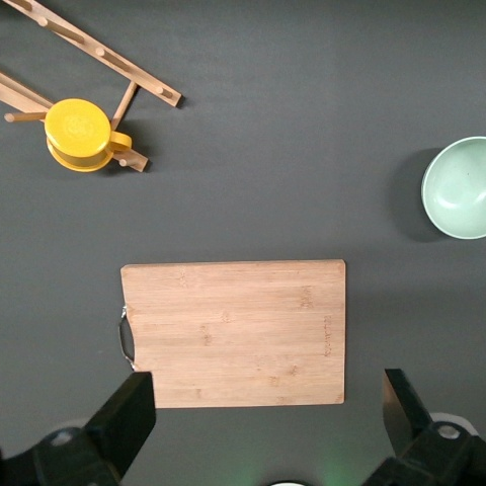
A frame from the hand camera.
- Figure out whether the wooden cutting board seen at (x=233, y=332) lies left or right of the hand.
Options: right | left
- left
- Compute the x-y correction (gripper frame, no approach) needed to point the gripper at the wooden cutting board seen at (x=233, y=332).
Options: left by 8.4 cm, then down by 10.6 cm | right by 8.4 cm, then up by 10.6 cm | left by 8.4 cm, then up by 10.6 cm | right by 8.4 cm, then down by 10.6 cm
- left by 8.4 cm, then down by 10.6 cm
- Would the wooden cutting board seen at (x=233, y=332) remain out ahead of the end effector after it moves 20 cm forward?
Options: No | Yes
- Yes
